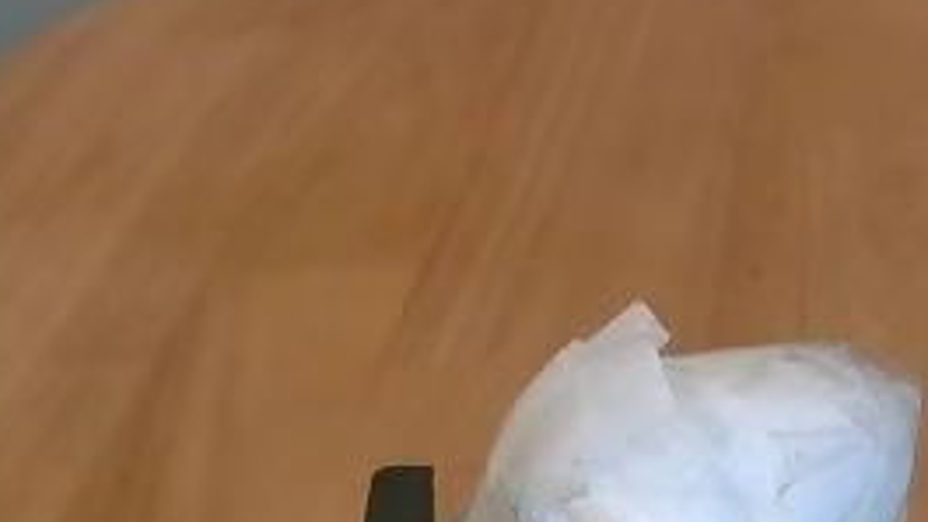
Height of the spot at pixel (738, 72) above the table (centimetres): 0
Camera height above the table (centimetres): 22
